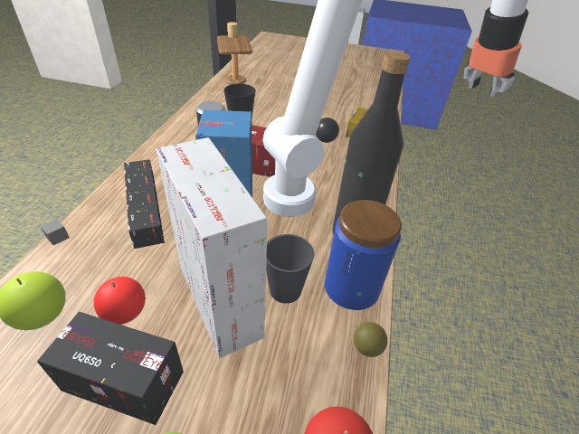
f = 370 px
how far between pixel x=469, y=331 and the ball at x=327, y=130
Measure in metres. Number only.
0.915

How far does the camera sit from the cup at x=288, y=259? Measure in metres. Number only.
0.545

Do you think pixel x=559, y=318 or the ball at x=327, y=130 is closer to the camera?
ball at x=327, y=130

